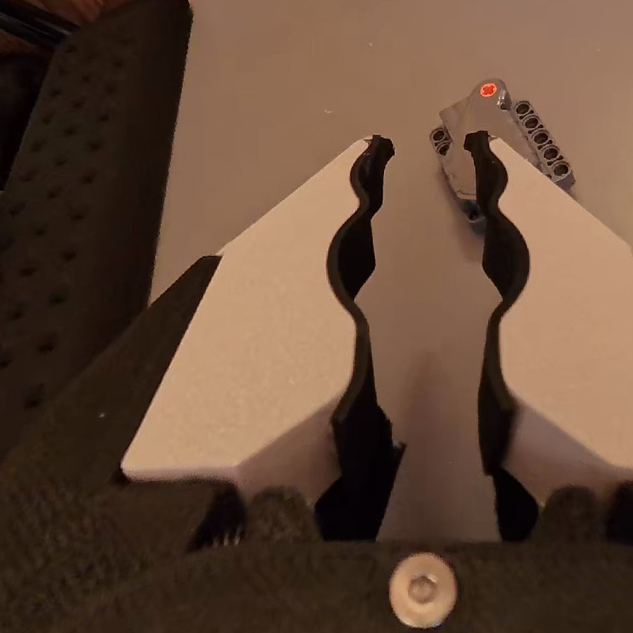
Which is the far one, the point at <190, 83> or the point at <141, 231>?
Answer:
point at <190, 83>
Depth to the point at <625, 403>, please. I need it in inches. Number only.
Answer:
2.7
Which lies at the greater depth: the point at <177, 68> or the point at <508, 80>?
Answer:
point at <177, 68>
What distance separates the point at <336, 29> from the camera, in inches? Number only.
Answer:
11.0
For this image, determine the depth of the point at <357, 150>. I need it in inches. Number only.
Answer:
4.7
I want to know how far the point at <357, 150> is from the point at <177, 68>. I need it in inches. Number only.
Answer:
10.2
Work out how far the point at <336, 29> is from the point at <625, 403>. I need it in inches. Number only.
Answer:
10.6
